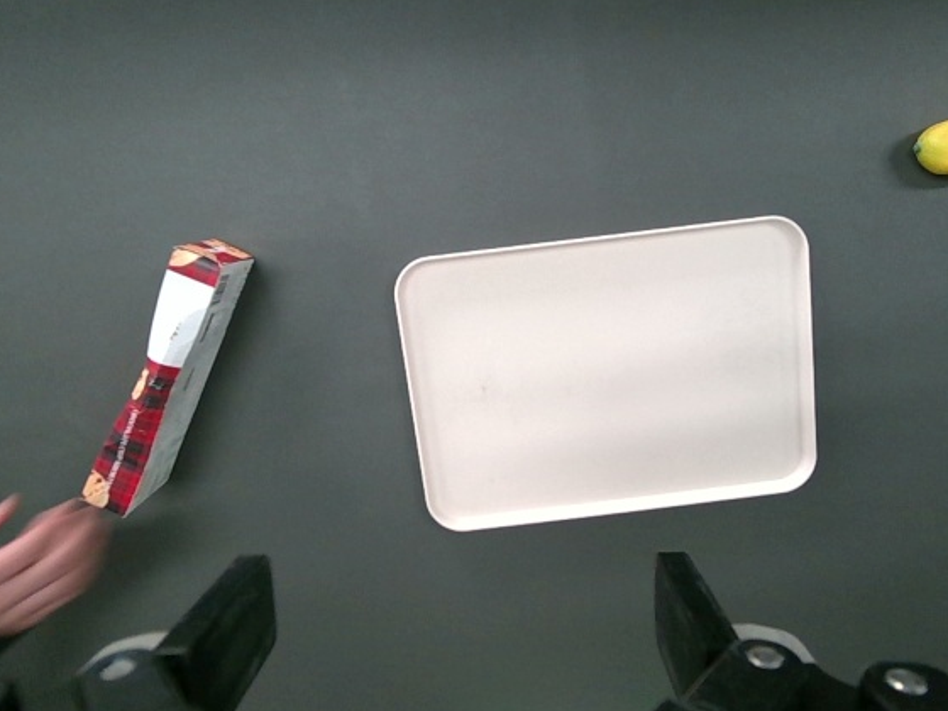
How far off is the whole tray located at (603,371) from the hand's fingertips?
(A) 29 inches (B) 16 inches
(B)
Distance the end effector must still advance to draw even with the red cookie box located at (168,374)?
(A) 12 inches (B) 6 inches
(A)
Tell me the sideways offset of the red cookie box relative to the end effector.
(A) left: 9 inches (B) right: 9 inches
(A)
